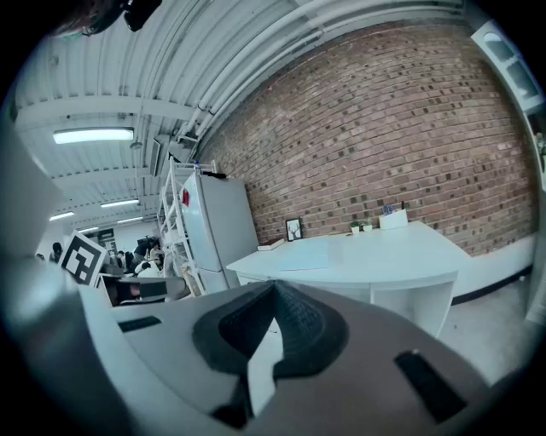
Is it more than 300 millimeters from the camera to the folder at 311,255?

yep

How distant is the folder at 311,255 from pixel 340,108? Tell me briefly.

Around 1099 millimeters.

Judging by depth only, is pixel 340,108 nearer to the viewer than pixel 277,223?

yep

Pixel 210,261 is less than 2000 millimeters from camera, true?

yep

